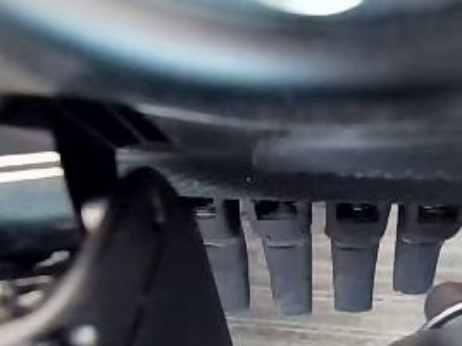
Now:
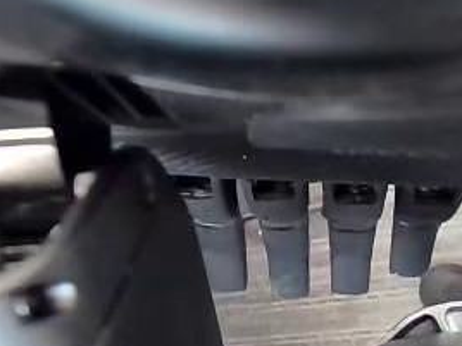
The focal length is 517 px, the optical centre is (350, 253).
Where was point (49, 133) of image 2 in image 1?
moved
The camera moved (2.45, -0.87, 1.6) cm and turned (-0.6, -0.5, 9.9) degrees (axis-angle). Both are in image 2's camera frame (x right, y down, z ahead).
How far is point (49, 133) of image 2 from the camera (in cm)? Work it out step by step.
In image 1: it moved, so can't triangulate
Estimated depth ≈ 5.5 cm
